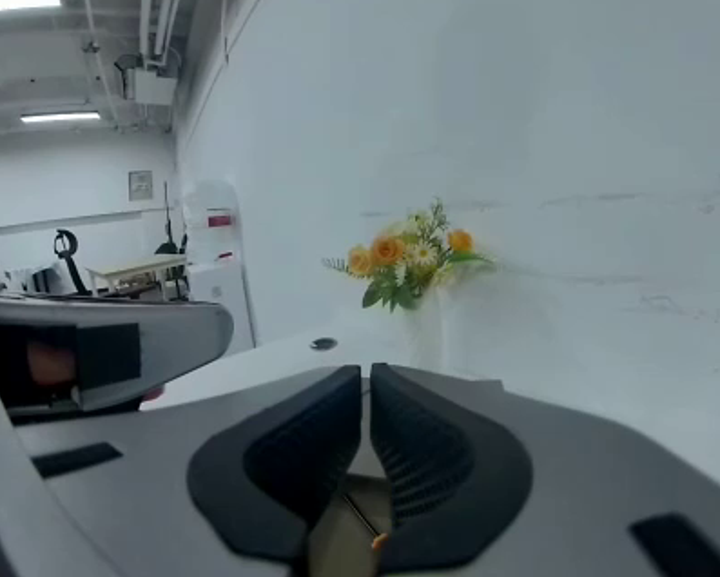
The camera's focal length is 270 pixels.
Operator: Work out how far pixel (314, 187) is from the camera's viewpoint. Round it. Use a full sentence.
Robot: The distance from the camera to pixel (314, 187) comes out to 0.7 meters.
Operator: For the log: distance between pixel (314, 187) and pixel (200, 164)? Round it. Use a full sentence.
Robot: The 3D distance between pixel (314, 187) and pixel (200, 164) comes to 2.1 meters.
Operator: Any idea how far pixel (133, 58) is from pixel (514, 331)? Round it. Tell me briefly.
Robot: Straight-line distance, pixel (133, 58) to pixel (514, 331): 3.8 meters.
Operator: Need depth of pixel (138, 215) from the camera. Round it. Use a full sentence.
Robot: The z-distance from the camera to pixel (138, 215) is 3.7 meters.
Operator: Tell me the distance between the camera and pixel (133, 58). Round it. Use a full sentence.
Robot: From the viewpoint of this photo, pixel (133, 58) is 1.8 meters away.
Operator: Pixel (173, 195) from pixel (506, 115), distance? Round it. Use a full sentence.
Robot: The Euclidean distance from pixel (173, 195) to pixel (506, 115) measures 5.2 meters.
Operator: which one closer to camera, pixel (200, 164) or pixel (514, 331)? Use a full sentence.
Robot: For pixel (200, 164) versus pixel (514, 331), closer to the camera is pixel (514, 331).
